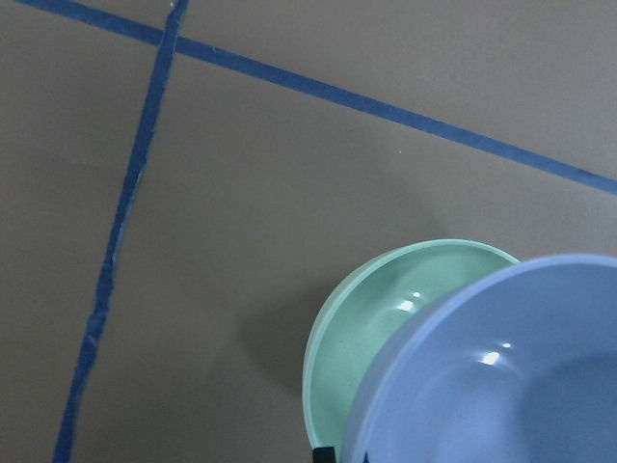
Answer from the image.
Need to know if pixel [561, 142] is further from the camera than the blue bowl at [521, 376]. Answer "not visible" if you can't see it.

Yes.

Does the photo show a green bowl?

Yes.

